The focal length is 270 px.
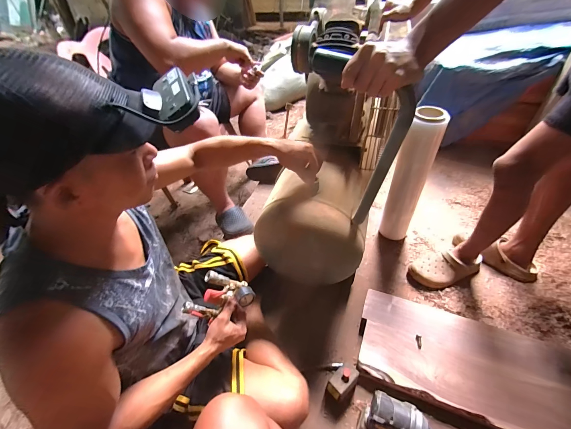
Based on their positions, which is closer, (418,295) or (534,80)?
(418,295)

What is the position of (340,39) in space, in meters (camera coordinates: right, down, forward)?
(0.126, -0.398, 0.616)

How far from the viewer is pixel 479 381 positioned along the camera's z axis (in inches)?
28.44

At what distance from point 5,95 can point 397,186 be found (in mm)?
970

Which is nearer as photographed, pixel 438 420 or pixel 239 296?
pixel 239 296

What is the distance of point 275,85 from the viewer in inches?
91.77

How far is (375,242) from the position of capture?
112.9cm

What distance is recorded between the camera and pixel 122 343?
0.449 m

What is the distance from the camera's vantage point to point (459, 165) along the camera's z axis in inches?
64.25

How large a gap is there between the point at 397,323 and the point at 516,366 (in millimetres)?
309

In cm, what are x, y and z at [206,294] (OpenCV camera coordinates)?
(-19.0, 19.3, 65.1)

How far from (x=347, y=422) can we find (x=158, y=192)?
1567mm

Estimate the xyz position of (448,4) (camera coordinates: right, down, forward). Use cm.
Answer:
(21.7, -27.8, 35.9)

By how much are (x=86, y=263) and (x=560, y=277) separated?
1.356m

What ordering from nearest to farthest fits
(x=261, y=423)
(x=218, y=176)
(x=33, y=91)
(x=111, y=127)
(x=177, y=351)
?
(x=33, y=91), (x=111, y=127), (x=261, y=423), (x=177, y=351), (x=218, y=176)

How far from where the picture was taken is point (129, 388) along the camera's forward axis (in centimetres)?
53.5

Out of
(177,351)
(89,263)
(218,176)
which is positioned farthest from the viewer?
(218,176)

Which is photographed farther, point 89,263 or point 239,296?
point 239,296

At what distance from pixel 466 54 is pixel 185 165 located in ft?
5.017

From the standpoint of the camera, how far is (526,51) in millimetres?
1205

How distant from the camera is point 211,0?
118.4 centimetres

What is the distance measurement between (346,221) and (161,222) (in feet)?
4.463

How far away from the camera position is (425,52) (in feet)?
1.296
